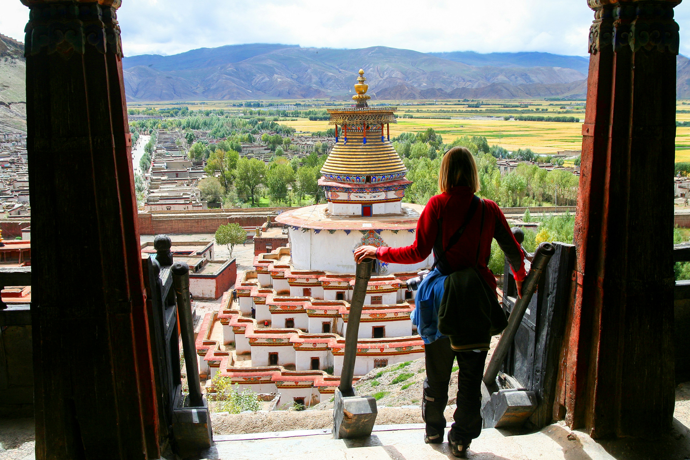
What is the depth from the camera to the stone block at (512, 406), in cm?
343.2
